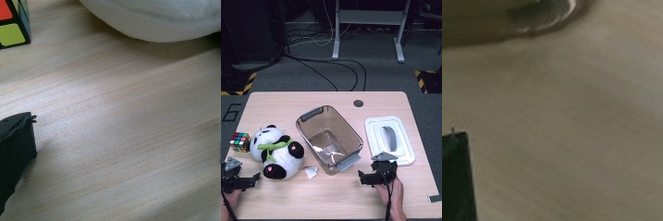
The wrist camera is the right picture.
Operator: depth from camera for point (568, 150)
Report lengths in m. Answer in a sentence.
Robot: Looking through the camera, point (568, 150) is about 0.129 meters away.
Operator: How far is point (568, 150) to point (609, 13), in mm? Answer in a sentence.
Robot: The distance separating point (568, 150) and point (609, 13) is roughly 50 millimeters.
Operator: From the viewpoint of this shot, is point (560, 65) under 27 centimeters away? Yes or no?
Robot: Yes.
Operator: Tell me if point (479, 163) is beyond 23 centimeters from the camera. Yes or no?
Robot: No.
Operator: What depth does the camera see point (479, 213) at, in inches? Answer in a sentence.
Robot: Point (479, 213) sits 5.0 inches from the camera.
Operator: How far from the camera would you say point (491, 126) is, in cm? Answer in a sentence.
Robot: Point (491, 126) sits 13.8 centimeters from the camera.
